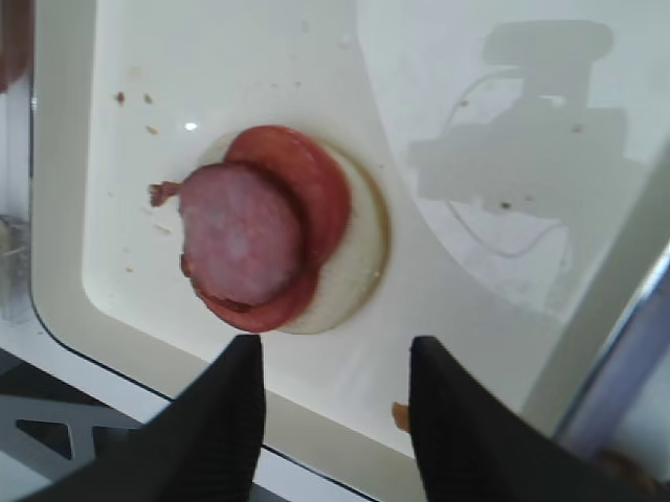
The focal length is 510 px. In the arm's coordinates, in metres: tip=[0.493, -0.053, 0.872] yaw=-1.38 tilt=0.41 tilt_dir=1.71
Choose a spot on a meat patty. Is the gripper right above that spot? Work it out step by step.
Meat patty: at (243, 233)
Where the gripper would land: (434, 240)
Gap right in the image ≈ -0.062 m
Gap up in the image ≈ 0.006 m
Image right, in the arm's axes = (cos(yaw), sin(yaw)) = (cos(-1.38), sin(-1.38)) = (0.190, -0.982)
Image up, in the arm's axes = (-sin(yaw), cos(yaw)) = (0.982, 0.190)
Move = gap right × image right + gap up × image up = -0.062 × (0.190, -0.982) + 0.006 × (0.982, 0.190) = (-0.006, 0.062) m
Target = tip + move = (0.493, -0.053) + (-0.006, 0.062) = (0.487, 0.009) m
Distance to move = √((-0.006)² + 0.062²) = 0.062 m
Lined up (within 0.02 m)? 0.062 ≥ 0.02, so no
